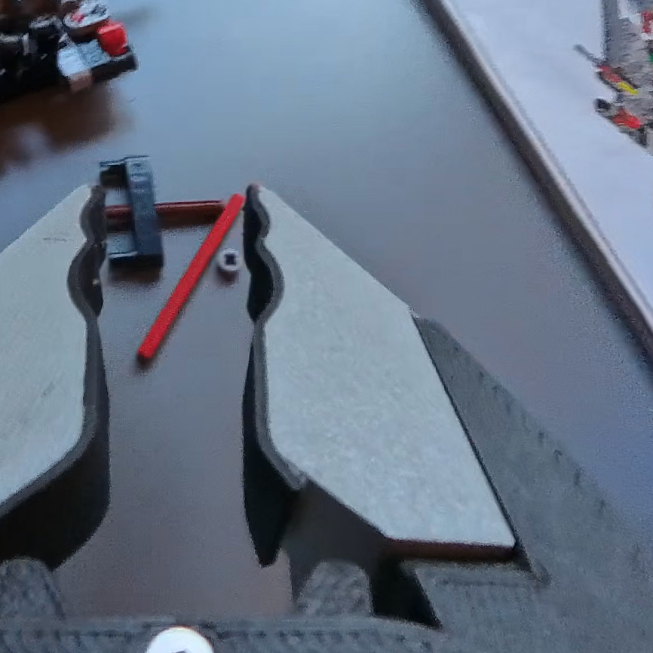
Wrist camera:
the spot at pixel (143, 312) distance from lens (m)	0.175
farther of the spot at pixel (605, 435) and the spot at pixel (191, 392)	spot at pixel (605, 435)
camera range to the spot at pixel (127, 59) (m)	0.176
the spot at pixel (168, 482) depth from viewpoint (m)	0.166
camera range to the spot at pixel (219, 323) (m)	0.183
